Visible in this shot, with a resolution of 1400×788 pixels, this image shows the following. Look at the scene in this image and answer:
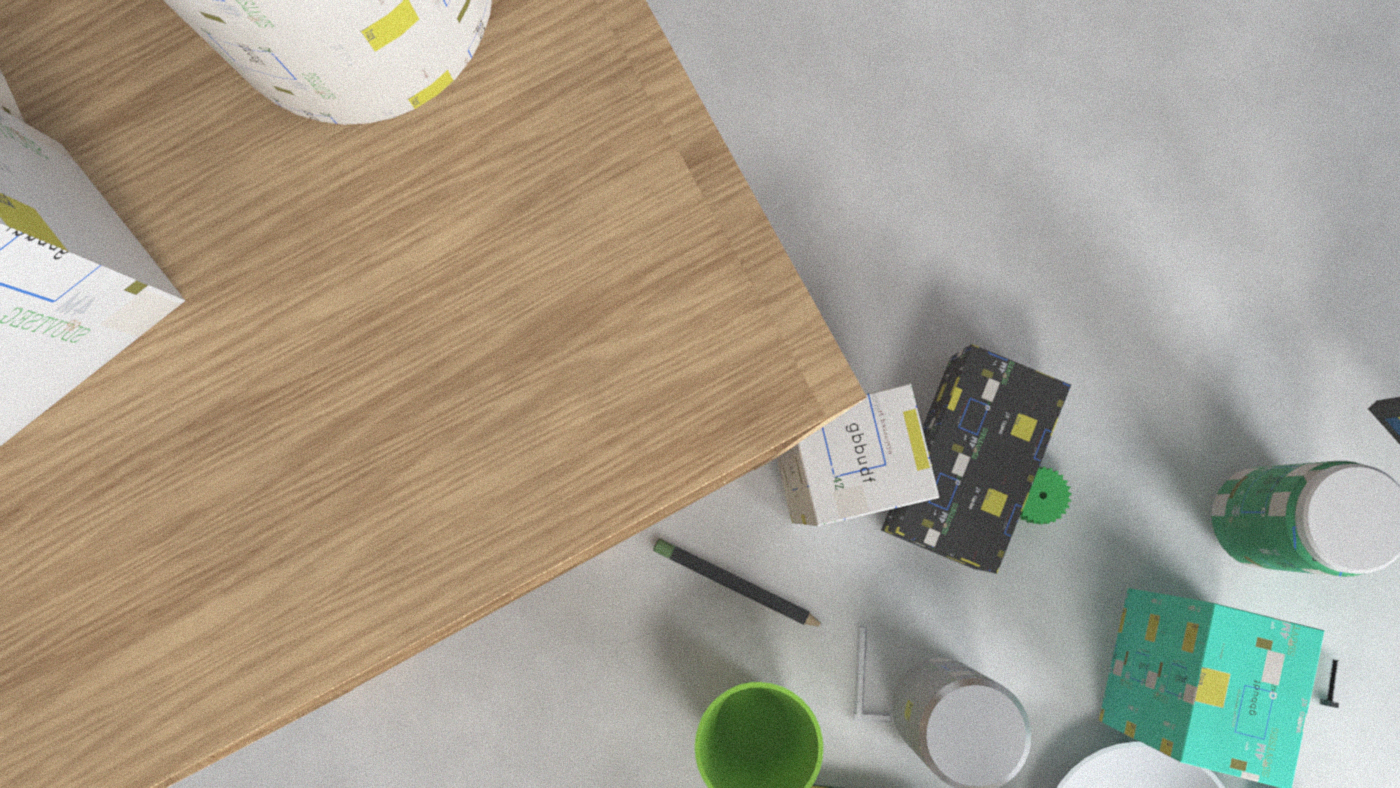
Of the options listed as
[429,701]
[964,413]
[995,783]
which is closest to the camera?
[995,783]

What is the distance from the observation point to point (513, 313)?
0.437 meters

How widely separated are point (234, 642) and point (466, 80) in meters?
0.184

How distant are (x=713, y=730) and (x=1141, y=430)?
352 millimetres

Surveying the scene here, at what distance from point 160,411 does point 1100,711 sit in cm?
70.8

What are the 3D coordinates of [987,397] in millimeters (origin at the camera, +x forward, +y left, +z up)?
(899, -180, -2)

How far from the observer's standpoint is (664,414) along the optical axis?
0.435m

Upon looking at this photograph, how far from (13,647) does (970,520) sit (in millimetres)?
595

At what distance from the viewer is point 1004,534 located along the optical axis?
2.925 ft

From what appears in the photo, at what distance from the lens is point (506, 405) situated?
0.435 metres

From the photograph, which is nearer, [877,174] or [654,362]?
[654,362]

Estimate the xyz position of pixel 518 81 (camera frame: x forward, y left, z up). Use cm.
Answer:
(44.3, 5.6, 9.7)

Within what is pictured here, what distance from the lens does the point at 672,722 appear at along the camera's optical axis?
957mm

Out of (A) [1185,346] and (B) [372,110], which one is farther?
(A) [1185,346]

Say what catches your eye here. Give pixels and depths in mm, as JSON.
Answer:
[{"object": "pencil", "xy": [735, 583], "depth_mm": 955}, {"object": "box", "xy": [1212, 685], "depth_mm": 800}]

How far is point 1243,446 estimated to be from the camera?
97.3 centimetres

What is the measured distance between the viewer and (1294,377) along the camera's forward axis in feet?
3.207

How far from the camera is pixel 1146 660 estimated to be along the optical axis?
2.927ft
